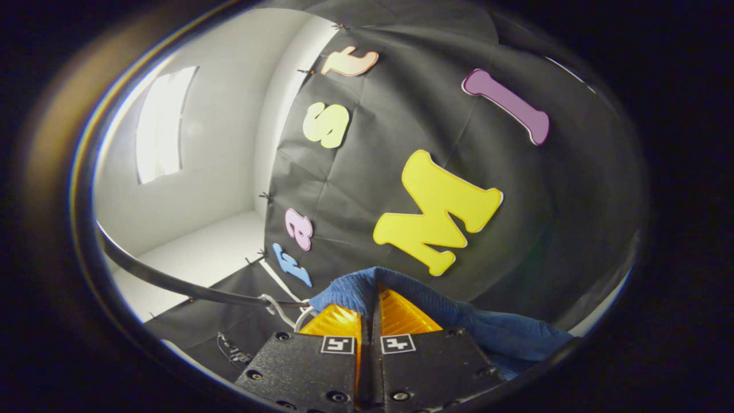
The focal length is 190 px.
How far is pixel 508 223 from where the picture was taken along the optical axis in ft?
1.252

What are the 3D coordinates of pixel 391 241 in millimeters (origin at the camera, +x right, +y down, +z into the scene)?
(71, 110, 579)

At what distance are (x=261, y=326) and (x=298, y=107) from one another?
1.643 metres

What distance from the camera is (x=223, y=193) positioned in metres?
1.667

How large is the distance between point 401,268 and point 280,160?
0.832 m

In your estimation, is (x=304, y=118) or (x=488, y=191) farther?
(x=304, y=118)

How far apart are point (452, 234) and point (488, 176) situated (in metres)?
0.202

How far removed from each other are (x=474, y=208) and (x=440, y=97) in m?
0.369

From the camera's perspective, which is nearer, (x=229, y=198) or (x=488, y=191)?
(x=488, y=191)

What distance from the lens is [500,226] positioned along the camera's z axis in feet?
1.295

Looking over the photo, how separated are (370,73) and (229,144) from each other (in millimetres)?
1741

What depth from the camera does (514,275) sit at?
383mm

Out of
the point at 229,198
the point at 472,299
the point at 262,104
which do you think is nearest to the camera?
the point at 472,299

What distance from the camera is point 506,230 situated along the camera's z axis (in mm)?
387

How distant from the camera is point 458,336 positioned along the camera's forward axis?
60 mm

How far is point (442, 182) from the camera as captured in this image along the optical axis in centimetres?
46.0

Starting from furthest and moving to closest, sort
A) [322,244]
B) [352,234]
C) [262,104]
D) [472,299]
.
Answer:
[262,104] > [322,244] > [352,234] > [472,299]

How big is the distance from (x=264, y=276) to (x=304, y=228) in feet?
2.196

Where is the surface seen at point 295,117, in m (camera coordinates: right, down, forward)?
(-0.364, -0.522, 0.757)

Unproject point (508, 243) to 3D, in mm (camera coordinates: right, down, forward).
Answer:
(376, 99, 386)

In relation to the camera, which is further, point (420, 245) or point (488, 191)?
point (420, 245)

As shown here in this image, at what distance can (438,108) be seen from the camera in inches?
16.73

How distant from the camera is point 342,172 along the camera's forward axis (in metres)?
0.667
